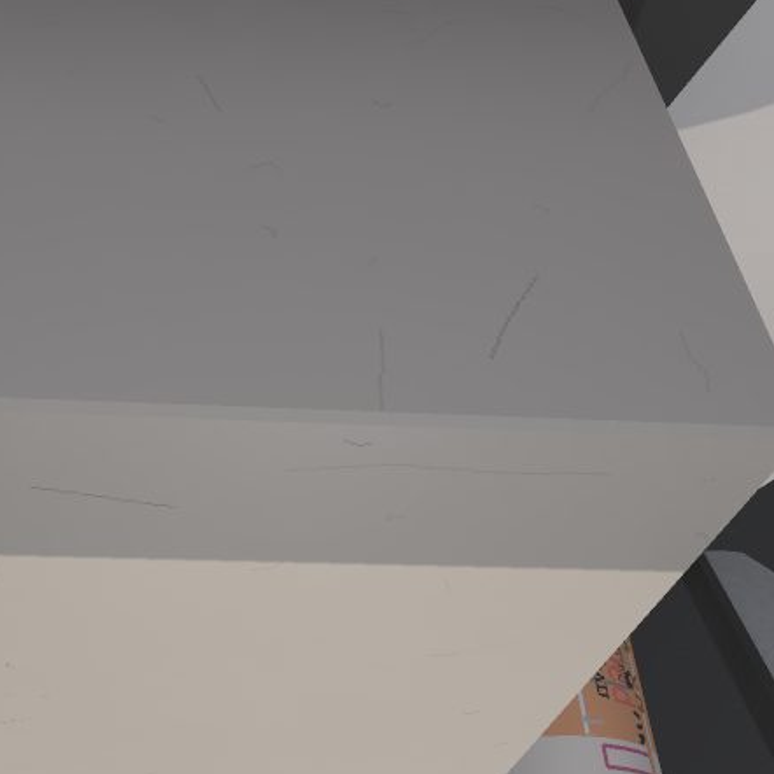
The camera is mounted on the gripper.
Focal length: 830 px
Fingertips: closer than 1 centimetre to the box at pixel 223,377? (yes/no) No.
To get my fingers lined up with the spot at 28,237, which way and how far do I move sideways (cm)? 2.4 centimetres left.
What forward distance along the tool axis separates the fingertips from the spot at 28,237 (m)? ~0.012 metres.
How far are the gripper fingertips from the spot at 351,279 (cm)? ~3.3 centimetres.
